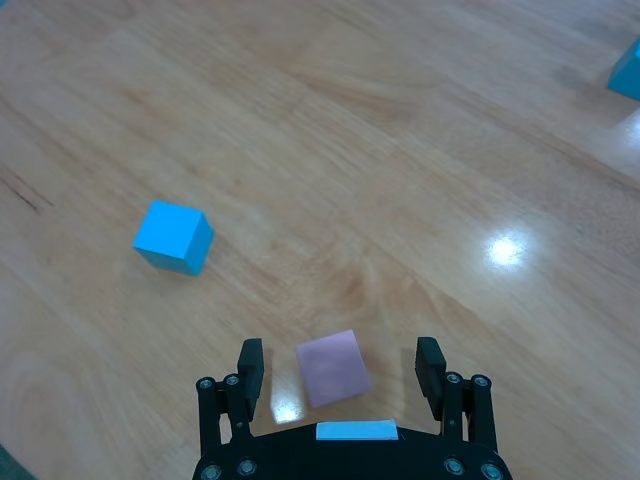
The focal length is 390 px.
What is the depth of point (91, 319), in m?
0.224
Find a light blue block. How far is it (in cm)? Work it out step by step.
Location: (174, 237)
Endpoints: (141, 224), (208, 249)
Apparent size = √((208 - 141)² + (249 - 224)²) = 72 px
Real size ≈ 4.0 cm
Distance from the camera = focal length · real size / apparent size = 390 · 4.0 / 72 = 21.7 cm
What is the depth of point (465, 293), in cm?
23.4
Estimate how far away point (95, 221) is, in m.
0.249
